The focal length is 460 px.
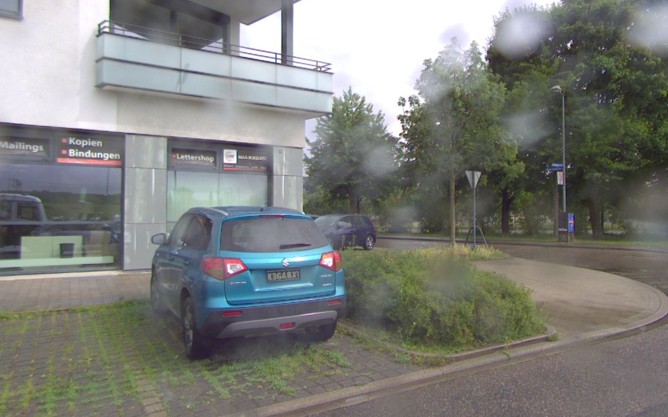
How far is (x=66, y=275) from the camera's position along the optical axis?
31.0 ft

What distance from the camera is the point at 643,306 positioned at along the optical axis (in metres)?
7.48

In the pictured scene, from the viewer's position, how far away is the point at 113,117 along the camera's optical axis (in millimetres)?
10454

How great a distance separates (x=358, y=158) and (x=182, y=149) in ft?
76.0

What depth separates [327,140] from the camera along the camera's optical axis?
115ft

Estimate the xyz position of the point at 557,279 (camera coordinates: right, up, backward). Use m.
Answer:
(4.85, -1.49, -10.06)

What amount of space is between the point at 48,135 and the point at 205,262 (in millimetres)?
7580

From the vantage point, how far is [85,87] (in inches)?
400

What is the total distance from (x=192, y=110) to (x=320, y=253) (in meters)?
7.73

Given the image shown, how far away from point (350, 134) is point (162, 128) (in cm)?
2335

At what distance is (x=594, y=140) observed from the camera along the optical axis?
24097mm

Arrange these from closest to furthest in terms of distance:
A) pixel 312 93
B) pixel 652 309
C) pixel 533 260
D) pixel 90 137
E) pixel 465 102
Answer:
1. pixel 652 309
2. pixel 90 137
3. pixel 312 93
4. pixel 533 260
5. pixel 465 102

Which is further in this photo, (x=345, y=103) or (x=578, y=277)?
(x=345, y=103)

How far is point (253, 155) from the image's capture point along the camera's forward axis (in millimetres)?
12436

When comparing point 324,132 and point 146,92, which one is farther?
point 324,132

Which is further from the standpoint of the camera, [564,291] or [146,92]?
[146,92]

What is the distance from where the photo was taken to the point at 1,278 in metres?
9.41

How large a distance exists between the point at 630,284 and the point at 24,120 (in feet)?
43.2

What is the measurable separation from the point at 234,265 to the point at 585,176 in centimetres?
2772

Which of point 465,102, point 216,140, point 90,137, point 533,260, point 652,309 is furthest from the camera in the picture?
point 465,102

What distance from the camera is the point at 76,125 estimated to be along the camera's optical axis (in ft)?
33.7

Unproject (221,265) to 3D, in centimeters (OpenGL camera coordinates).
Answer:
(-112, -55, -462)

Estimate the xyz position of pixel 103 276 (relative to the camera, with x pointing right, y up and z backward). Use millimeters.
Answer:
(-4718, -1330, -9467)
